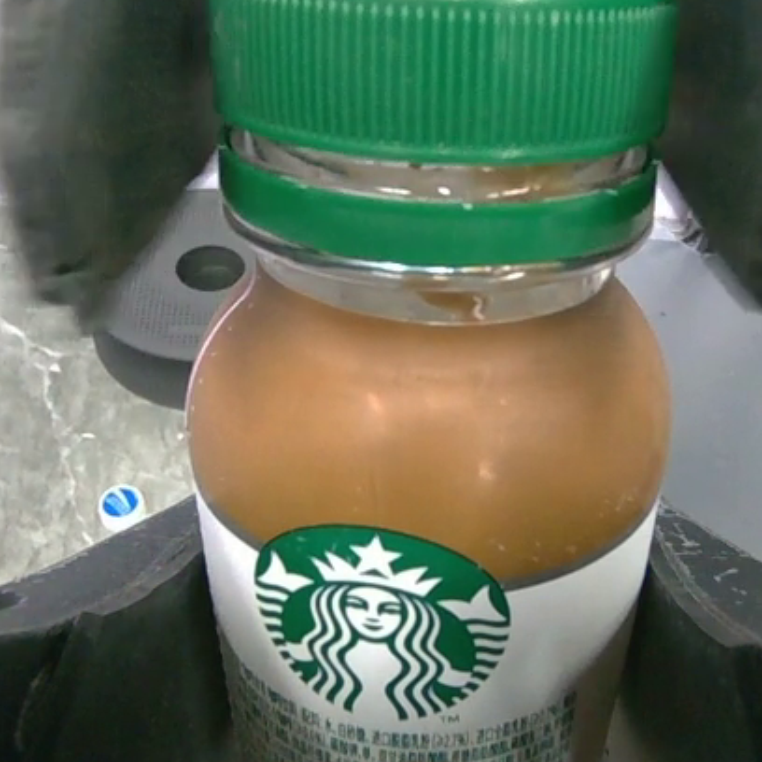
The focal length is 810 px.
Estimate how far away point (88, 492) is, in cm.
58.5
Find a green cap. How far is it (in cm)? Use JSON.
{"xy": [430, 53], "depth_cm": 5.4}
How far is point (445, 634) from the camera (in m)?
0.074
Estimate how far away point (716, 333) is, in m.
0.815
